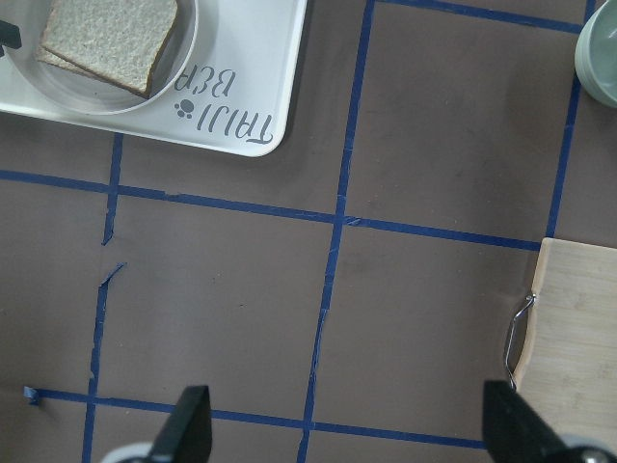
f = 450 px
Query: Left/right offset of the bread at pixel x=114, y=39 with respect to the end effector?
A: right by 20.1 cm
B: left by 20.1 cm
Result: B
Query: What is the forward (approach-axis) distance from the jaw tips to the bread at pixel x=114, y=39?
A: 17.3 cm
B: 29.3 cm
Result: B
